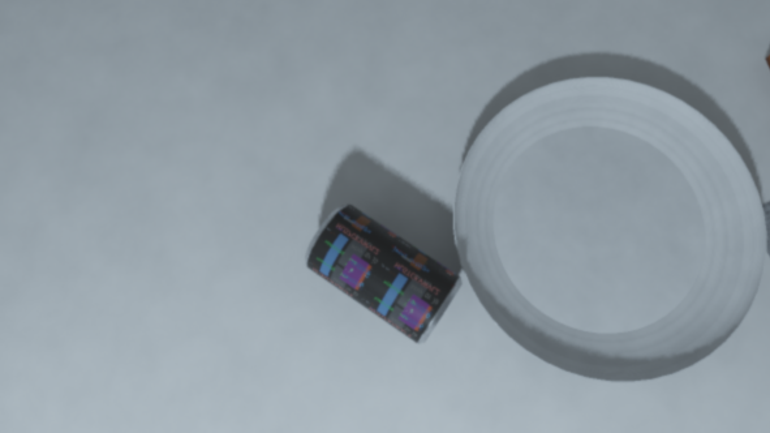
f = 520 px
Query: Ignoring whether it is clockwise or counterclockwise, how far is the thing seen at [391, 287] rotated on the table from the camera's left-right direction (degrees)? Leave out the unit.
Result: 34
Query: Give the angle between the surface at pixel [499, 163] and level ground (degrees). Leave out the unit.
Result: 24
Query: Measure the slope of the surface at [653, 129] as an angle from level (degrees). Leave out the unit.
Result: 25
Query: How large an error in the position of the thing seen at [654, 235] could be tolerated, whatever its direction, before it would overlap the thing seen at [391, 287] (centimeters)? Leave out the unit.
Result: 0.4
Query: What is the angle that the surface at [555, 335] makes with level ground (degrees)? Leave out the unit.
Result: 25
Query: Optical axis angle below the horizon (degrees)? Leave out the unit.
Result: 77
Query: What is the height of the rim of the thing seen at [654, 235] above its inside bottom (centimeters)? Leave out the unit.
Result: 2.7
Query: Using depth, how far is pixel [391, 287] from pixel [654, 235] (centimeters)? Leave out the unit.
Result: 25.3
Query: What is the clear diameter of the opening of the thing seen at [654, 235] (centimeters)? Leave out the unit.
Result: 27.1
